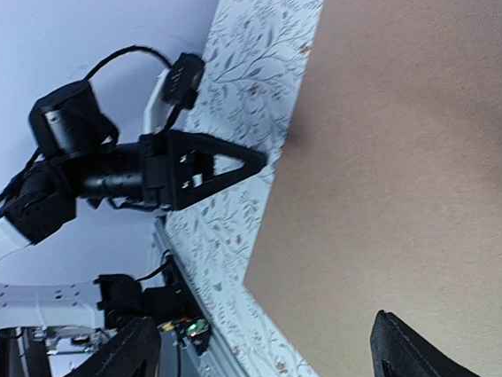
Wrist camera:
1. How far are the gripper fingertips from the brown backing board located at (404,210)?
13.8cm.
